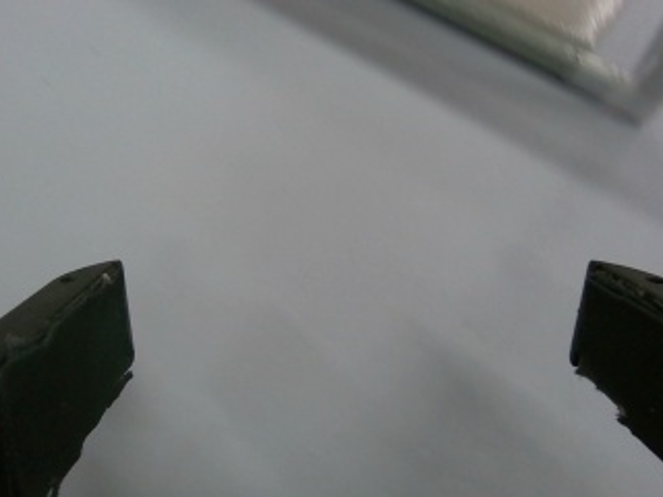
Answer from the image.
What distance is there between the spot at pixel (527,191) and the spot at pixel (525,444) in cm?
8.4

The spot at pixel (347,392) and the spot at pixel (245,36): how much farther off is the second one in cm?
6.2

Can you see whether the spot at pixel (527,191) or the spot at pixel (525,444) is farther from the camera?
spot at pixel (527,191)

